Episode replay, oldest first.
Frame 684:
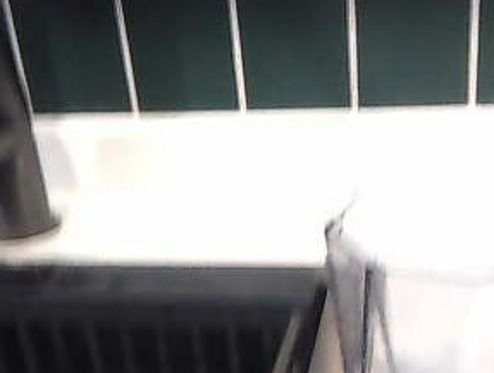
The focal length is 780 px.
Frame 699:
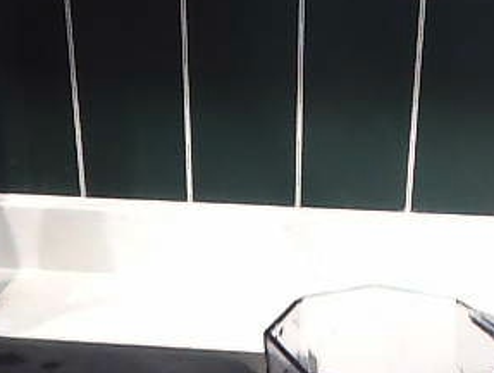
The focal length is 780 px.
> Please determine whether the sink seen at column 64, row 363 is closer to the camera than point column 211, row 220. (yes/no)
Yes.
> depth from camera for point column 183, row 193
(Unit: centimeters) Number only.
55.8
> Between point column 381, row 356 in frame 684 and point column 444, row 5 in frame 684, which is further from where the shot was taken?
point column 444, row 5 in frame 684
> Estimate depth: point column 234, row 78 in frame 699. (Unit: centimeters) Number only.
53.2
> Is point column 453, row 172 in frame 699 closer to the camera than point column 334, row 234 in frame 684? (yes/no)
No.
